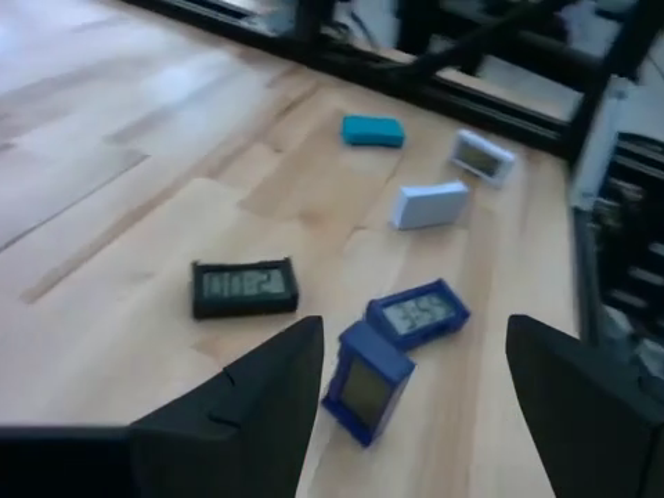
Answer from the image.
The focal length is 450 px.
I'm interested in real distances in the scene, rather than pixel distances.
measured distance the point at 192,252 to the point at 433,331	17 cm
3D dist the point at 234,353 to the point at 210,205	13 cm
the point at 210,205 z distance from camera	35 cm
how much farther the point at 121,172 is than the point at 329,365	10 cm
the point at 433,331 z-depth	28 cm
